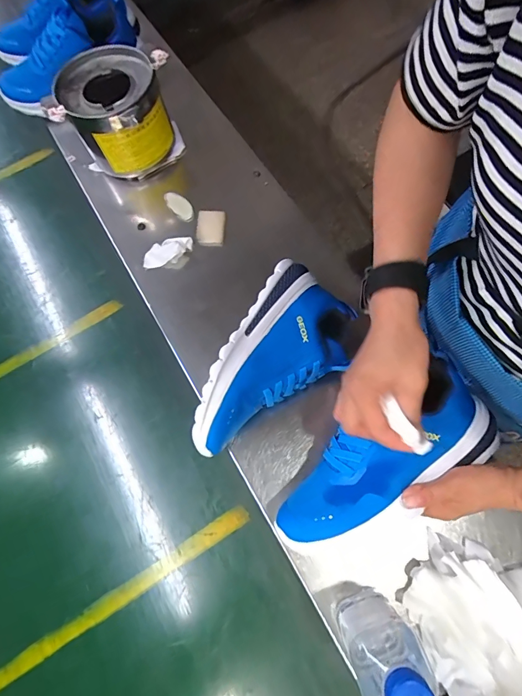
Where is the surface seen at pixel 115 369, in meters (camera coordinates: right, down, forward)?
(-0.206, 0.031, 0.545)

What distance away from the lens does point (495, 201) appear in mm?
274

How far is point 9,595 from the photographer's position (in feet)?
1.486

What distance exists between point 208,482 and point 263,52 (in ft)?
6.093

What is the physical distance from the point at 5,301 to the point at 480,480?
664 millimetres

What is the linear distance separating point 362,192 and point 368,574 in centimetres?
122.1

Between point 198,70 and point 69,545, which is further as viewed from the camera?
point 198,70

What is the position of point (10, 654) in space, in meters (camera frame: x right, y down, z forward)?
(-0.282, 0.346, 0.433)

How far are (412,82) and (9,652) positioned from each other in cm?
69.5

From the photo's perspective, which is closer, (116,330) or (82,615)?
(82,615)

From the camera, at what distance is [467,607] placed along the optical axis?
39.3cm

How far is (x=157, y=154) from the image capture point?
594mm

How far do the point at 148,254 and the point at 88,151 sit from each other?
24.5 cm

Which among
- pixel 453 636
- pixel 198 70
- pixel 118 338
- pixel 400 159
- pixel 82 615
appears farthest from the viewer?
pixel 198 70

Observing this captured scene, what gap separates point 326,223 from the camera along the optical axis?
4.588ft

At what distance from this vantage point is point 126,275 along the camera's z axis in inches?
23.94

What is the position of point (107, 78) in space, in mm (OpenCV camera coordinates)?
(-224, -394, 567)

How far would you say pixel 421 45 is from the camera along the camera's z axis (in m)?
0.280

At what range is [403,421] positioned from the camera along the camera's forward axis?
1.048 ft

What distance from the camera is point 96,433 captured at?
0.517 m

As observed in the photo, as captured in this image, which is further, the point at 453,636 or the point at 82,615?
the point at 82,615

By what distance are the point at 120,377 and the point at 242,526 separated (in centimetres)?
26.0

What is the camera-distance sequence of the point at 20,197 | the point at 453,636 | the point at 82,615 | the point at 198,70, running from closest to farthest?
the point at 453,636
the point at 82,615
the point at 20,197
the point at 198,70
